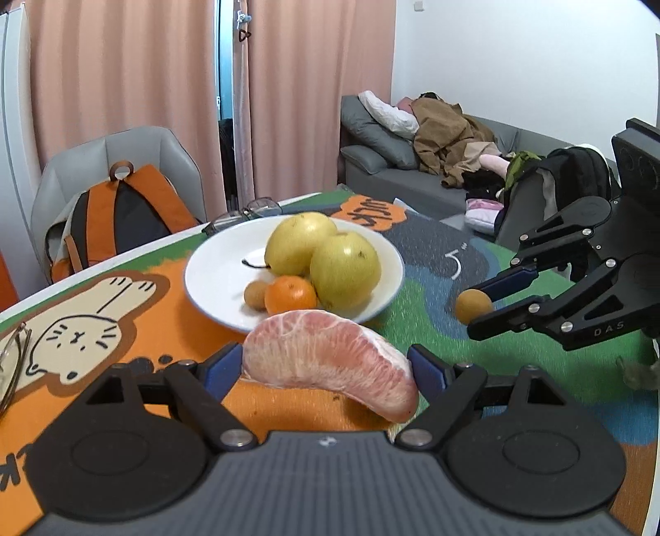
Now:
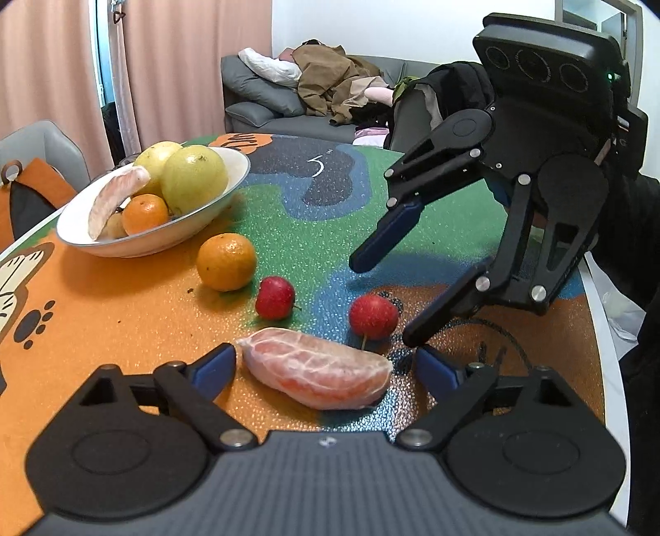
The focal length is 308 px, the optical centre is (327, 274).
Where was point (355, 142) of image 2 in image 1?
[468, 215]
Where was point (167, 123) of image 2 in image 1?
[283, 151]
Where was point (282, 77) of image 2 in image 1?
[400, 128]
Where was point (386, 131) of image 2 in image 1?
[499, 206]
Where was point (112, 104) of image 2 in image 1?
[229, 121]
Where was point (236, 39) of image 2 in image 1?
[357, 77]
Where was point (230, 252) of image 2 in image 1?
hidden
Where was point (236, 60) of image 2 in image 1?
[356, 101]
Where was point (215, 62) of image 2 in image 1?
[336, 99]
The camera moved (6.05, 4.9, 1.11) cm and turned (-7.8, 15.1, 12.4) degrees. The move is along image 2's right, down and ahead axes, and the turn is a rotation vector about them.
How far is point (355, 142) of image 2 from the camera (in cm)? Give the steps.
Match in image 1: (468, 215)
Lens distortion: too large to triangulate
Depth by eye ≈ 110.4 cm
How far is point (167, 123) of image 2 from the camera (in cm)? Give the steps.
Match in image 1: (283, 151)
Lens distortion: too large to triangulate
Depth by eye ≈ 142.5 cm
